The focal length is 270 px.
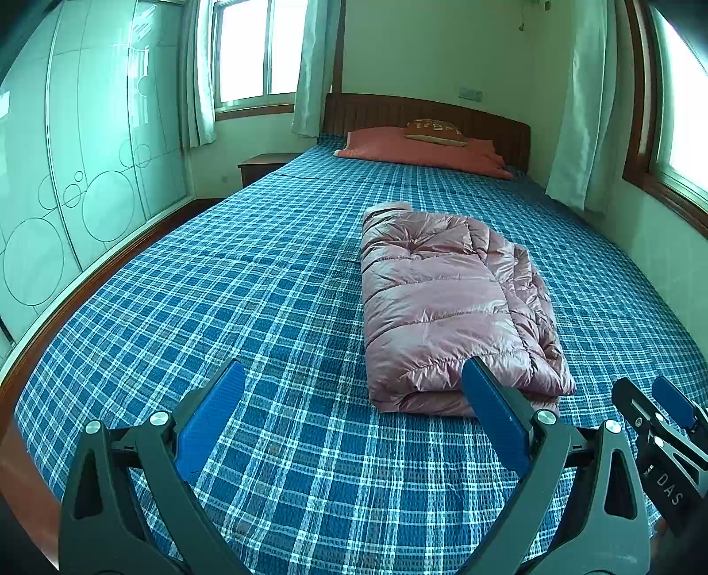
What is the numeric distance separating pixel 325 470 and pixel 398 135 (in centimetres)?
167.8

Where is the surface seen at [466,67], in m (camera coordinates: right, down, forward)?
(0.804, -1.586, 1.370)

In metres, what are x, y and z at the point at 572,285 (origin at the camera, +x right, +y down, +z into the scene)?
(0.521, -0.008, 0.507)

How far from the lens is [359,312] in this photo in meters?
0.381

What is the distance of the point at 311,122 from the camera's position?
1.634m

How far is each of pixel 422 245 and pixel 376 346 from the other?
19.8 centimetres

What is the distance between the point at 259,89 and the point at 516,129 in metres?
2.049

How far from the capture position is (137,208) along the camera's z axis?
63.36 inches

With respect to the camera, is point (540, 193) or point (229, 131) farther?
point (229, 131)

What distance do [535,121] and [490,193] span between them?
42.41 inches

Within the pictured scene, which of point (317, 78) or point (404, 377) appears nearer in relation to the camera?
point (404, 377)

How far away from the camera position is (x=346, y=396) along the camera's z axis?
0.276m

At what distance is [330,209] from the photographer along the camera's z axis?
71.1 centimetres

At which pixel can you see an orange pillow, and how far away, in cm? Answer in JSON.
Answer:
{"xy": [421, 152], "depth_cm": 139.5}

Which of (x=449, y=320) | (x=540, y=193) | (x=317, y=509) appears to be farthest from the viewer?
(x=540, y=193)

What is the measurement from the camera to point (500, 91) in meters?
1.416

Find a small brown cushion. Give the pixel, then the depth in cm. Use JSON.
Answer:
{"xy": [436, 130], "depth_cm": 139.9}

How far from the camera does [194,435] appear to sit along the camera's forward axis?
6.9cm

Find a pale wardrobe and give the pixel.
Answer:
[67, 177]

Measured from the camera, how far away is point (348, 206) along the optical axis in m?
0.730
